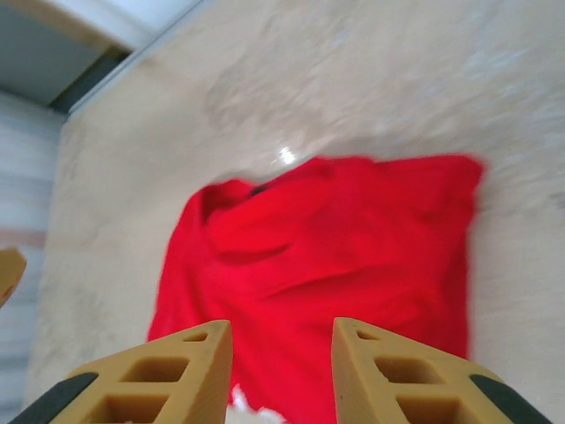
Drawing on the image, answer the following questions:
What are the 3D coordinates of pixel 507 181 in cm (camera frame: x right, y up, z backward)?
(13.0, 1.6, -19.8)

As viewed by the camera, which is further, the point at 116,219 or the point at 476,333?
the point at 116,219

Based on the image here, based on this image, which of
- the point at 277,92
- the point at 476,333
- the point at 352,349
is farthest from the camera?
the point at 277,92

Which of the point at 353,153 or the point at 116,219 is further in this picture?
the point at 116,219

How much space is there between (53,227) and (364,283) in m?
0.64

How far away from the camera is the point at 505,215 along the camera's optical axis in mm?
196

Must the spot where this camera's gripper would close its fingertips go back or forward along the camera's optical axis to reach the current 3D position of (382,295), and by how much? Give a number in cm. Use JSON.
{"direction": "forward", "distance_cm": 8.8}

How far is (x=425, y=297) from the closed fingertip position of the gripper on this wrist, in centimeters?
10.8

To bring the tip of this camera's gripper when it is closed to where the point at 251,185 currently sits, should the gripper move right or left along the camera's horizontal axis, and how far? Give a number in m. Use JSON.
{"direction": "left", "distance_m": 0.027}

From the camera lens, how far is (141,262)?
16.62 inches

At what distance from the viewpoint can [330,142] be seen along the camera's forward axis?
11.07 inches

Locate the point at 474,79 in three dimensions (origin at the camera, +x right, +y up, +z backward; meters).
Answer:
(0.124, 0.083, -0.220)

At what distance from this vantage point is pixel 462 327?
0.18m

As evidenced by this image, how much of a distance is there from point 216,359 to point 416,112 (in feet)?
0.73

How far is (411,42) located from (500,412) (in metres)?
0.26

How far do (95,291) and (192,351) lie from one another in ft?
1.58

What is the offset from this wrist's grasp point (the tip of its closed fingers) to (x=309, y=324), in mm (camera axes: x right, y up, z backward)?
(17, -34, -112)

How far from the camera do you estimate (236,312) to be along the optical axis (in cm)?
25.3

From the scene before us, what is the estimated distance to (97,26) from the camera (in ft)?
1.95

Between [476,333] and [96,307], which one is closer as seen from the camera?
[476,333]

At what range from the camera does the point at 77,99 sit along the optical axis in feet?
2.26

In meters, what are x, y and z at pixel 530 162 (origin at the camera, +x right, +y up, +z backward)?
(0.140, 0.027, -0.193)

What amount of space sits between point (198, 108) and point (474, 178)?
316 mm

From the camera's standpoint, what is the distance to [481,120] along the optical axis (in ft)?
0.70

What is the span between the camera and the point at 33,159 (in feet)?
2.31

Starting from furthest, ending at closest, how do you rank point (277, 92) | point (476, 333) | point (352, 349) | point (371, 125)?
point (277, 92), point (371, 125), point (476, 333), point (352, 349)

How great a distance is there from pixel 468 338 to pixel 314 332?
0.08 metres
